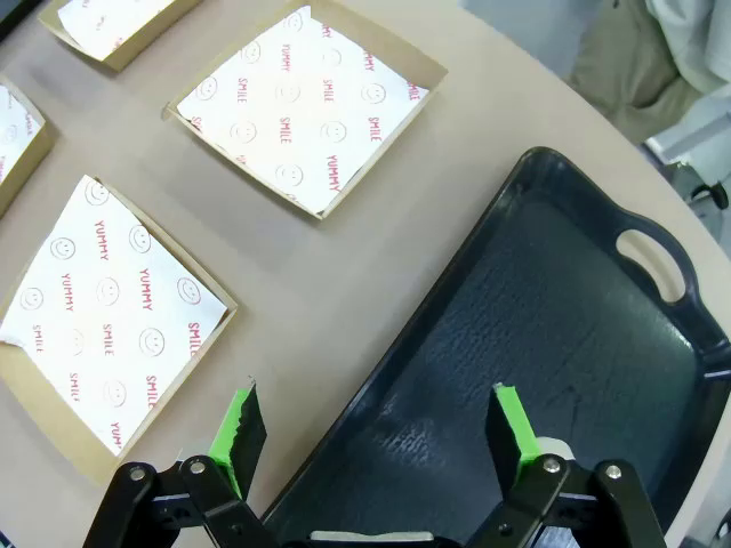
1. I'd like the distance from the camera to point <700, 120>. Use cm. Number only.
86.8
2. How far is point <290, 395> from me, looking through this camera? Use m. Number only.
0.238
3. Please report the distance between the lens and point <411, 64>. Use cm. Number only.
28.7
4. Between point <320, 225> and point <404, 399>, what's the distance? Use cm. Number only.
12.0
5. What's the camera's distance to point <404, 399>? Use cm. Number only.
24.1
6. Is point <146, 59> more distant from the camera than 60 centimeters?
no
